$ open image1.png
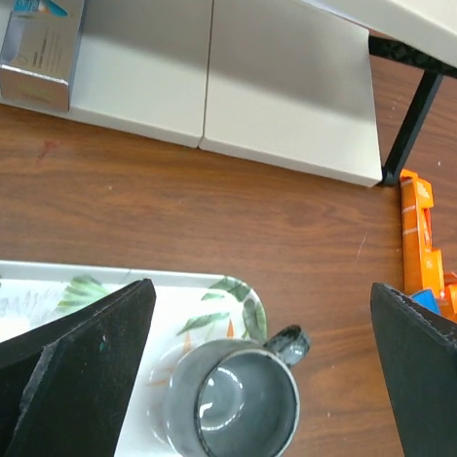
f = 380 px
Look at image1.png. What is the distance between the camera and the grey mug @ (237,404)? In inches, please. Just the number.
13.2
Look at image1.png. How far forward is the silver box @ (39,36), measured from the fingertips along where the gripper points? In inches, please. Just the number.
8.9
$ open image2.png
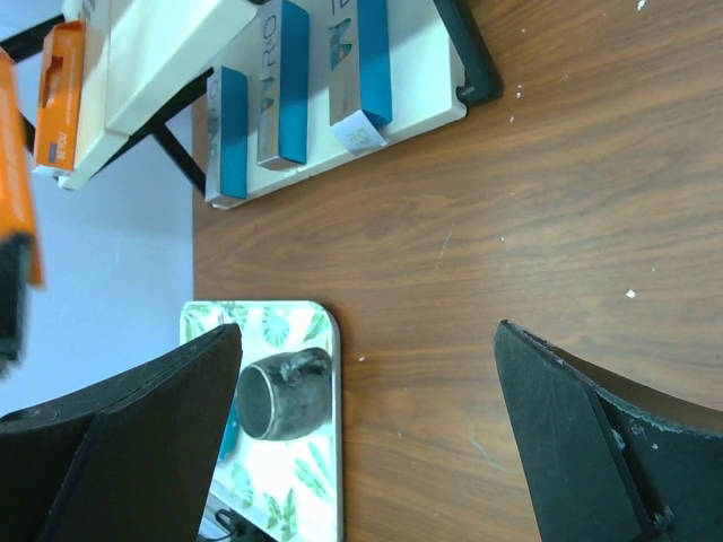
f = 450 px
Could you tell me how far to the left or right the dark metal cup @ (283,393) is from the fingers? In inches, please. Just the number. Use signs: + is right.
-3.4
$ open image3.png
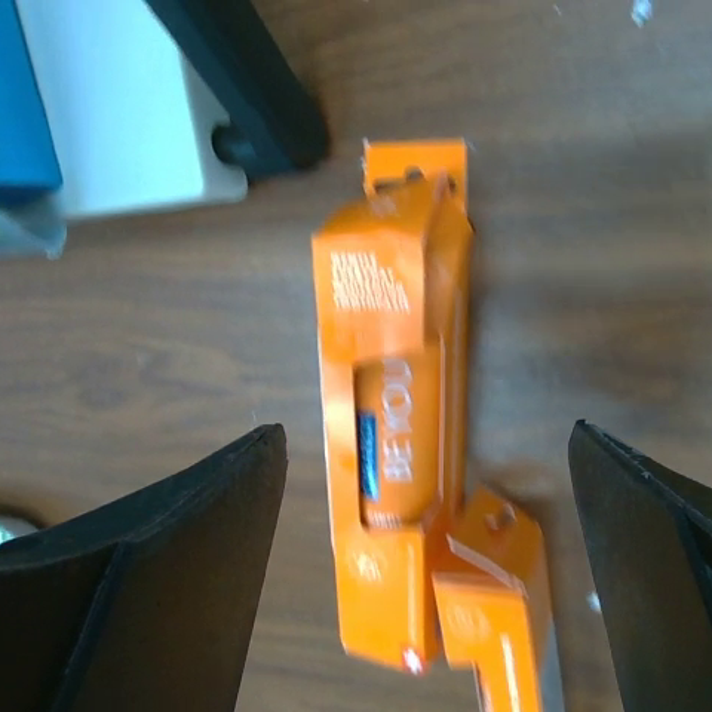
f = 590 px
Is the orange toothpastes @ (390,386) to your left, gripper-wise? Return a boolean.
true
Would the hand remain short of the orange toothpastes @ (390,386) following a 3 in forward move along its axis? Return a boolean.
false
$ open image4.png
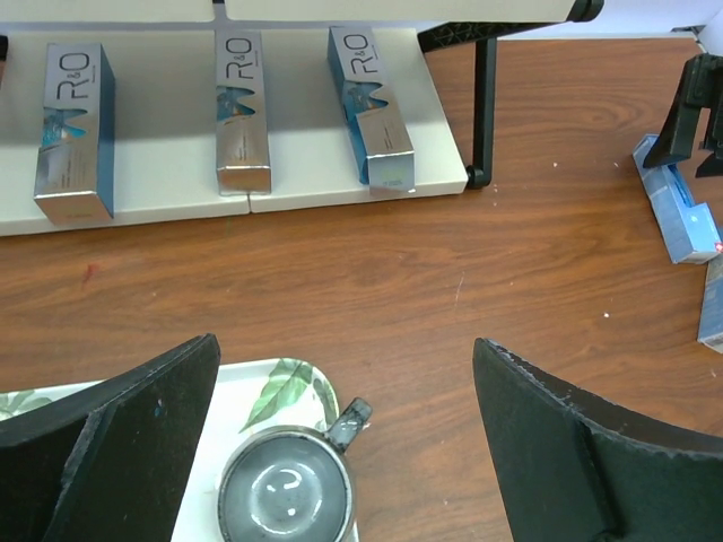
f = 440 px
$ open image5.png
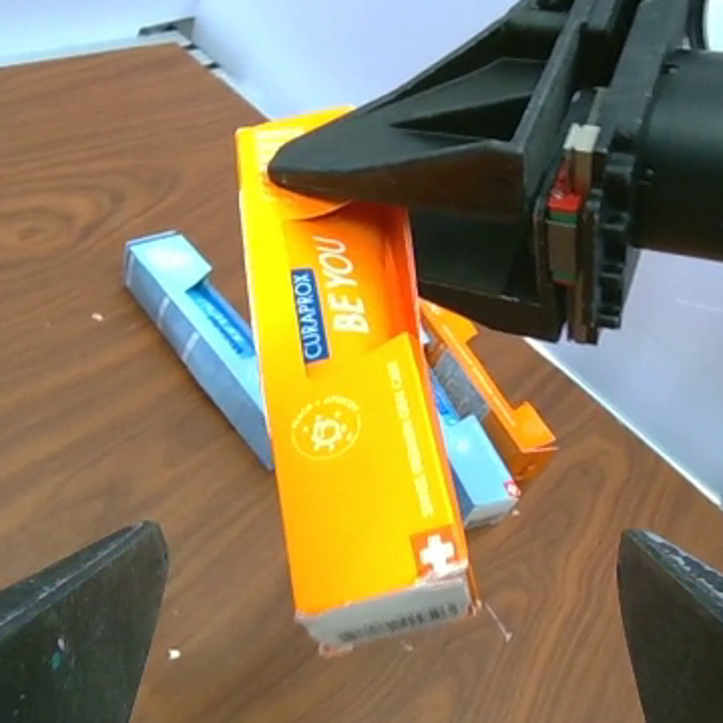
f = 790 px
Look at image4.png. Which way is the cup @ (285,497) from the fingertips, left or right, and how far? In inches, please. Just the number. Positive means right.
-2.2
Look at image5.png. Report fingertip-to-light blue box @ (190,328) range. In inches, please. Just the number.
13.5
